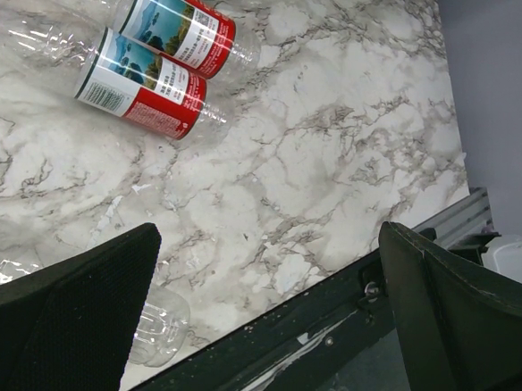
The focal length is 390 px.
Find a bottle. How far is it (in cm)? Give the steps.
Pixel: (71, 54)
Edge pixels: (59, 92), (92, 21)
Apparent size = √((92 − 59)² + (92 − 21)²) = 78 px
True size ≈ 6.3 cm
Distance from the camera = focal length × true size / apparent size = 390 × 6.3 / 78 = 31.5 cm
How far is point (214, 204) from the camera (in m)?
0.41
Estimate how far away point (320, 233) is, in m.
0.51
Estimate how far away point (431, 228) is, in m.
0.67
